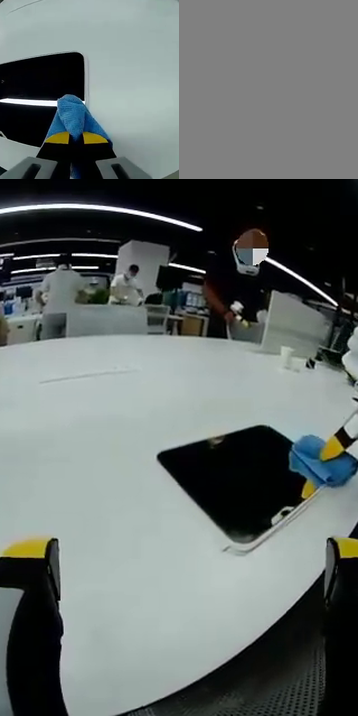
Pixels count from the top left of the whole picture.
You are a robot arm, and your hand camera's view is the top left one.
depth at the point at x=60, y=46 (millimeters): 185
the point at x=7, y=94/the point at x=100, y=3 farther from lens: point at x=100, y=3
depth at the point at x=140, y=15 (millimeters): 229
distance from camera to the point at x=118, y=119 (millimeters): 141
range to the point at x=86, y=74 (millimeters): 156
